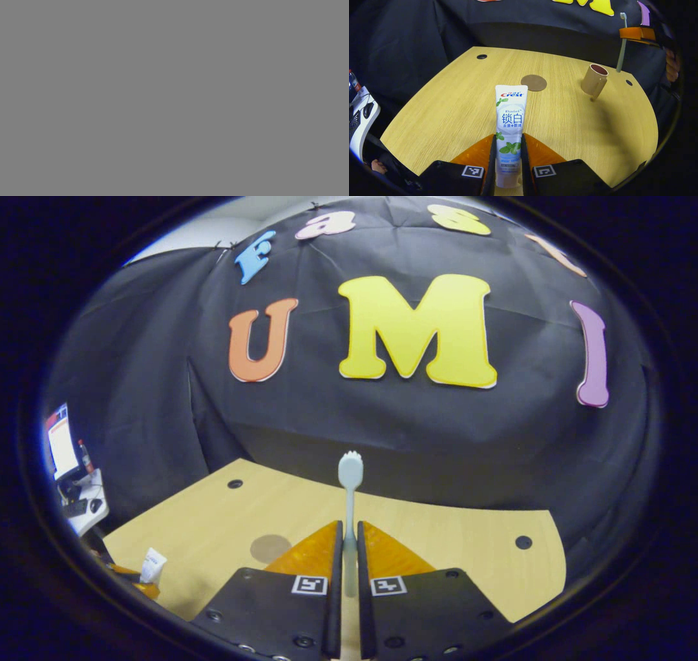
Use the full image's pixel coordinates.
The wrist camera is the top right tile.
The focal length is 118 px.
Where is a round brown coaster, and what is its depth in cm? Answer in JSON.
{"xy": [534, 83], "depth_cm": 40.7}
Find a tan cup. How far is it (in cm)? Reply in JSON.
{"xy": [594, 80], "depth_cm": 31.9}
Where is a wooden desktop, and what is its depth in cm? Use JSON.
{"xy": [451, 108], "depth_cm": 31.9}
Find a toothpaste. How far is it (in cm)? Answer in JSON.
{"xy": [511, 119], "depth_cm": 13.2}
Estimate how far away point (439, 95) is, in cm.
35.8
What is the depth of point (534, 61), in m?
0.53
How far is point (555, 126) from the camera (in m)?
0.28
